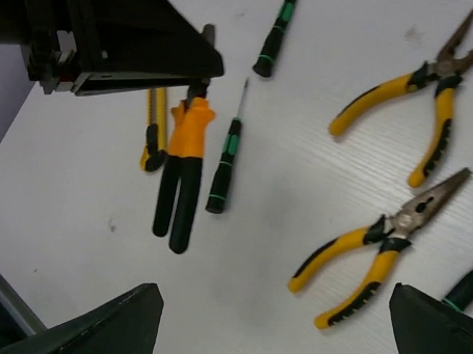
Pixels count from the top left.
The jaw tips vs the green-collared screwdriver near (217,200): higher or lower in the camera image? lower
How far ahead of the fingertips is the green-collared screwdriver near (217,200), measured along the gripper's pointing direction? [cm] 19.3
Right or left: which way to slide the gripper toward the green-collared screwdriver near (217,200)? left
